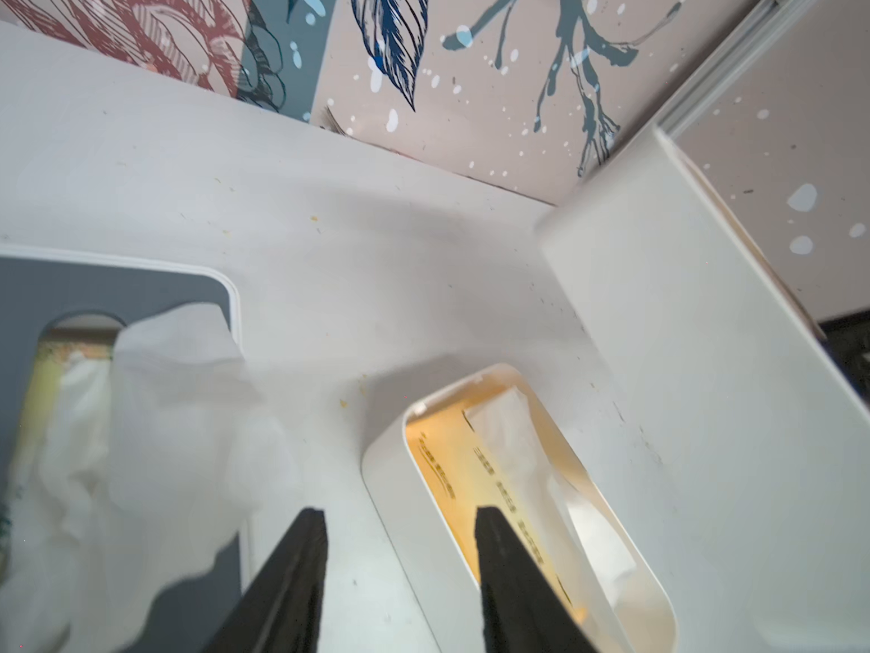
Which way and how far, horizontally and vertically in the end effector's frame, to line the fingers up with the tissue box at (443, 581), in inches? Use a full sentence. It's 0.8 inches right and 5.0 inches down in the gripper's frame.
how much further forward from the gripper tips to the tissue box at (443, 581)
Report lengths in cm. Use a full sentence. The gripper's remaining advance to be level with the tissue box at (443, 581) is 5.7 centimetres.
